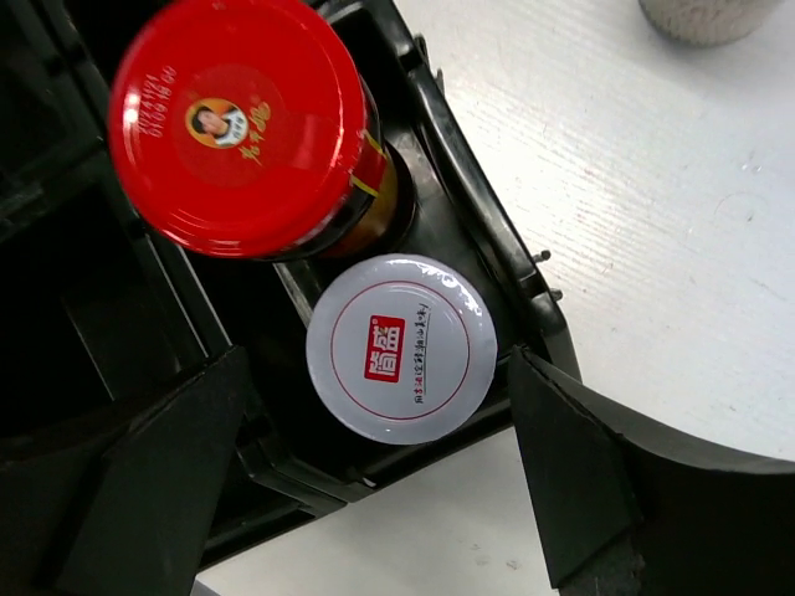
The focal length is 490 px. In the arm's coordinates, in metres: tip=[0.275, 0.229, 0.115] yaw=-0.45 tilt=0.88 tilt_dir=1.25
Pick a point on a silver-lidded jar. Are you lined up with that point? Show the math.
Silver-lidded jar: pixel (401, 348)
Going straight down, the gripper lands at: (380, 357)
Error right in the picture ≈ 0.007 m
Error up in the picture ≈ 0.003 m
Picture right, in the arm's axes = (cos(yaw), sin(yaw)) = (cos(-0.45), sin(-0.45)) = (0.900, -0.435)
Picture up, in the arm's axes = (-sin(yaw), cos(yaw)) = (0.435, 0.900)
Move = error right × picture right + error up × picture up = 0.007 × (0.900, -0.435) + 0.003 × (0.435, 0.900) = (0.008, 0.000) m
Goal = tip + move = (0.275, 0.229) + (0.008, 0.000) = (0.283, 0.229) m
Distance to move = √(0.008² + 0.000²) = 0.008 m
Lined up (within 0.02 m)? 0.008 < 0.02, so yes
